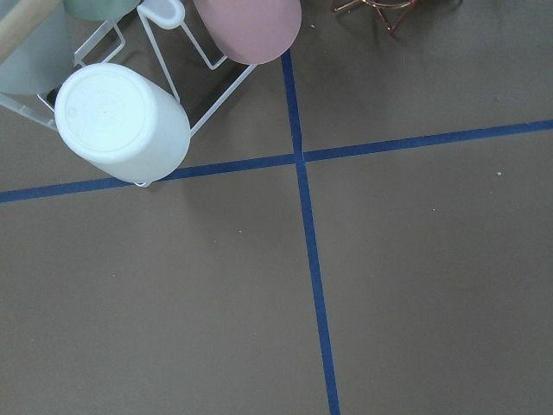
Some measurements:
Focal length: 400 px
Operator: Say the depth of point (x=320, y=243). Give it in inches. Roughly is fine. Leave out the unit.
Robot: 16
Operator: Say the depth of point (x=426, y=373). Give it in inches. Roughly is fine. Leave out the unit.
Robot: 16
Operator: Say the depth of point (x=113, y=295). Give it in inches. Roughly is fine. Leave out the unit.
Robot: 15
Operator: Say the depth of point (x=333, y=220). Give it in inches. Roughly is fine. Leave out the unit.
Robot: 16
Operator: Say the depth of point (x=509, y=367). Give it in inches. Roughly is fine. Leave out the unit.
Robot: 16
